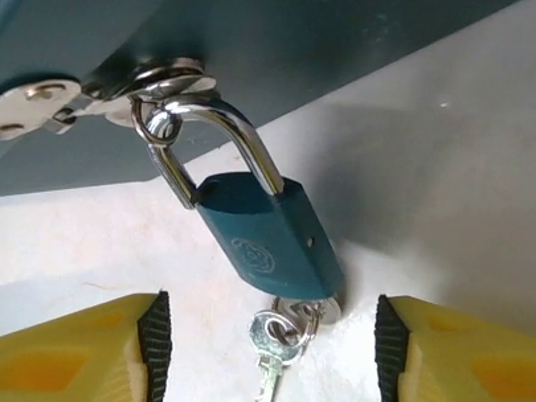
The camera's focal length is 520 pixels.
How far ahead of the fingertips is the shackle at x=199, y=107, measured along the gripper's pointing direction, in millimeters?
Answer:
9 mm.
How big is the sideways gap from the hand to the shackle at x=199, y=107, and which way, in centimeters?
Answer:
Left: 1.2 cm.
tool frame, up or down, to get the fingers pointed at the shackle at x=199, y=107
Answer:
Up.
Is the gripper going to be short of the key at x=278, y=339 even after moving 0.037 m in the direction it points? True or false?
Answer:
False.
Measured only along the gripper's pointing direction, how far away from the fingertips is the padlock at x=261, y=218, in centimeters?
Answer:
0.9 cm.
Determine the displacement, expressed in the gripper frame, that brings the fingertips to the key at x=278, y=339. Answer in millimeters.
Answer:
Right: 1 mm, down: 25 mm, forward: 17 mm.
